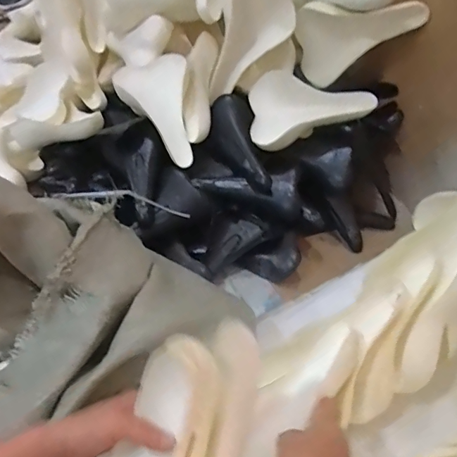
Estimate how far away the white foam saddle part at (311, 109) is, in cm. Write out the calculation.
Edges: (252, 141), (372, 93)
Actual size ≈ 28.4 cm
Size in the image = √((372 - 252)² + (141 - 93)²) = 129 px
Focal length ≈ 420 px
Distance from the camera = focal length × actual size / size in the image = 420 × 28.4 / 129 = 92.5 cm
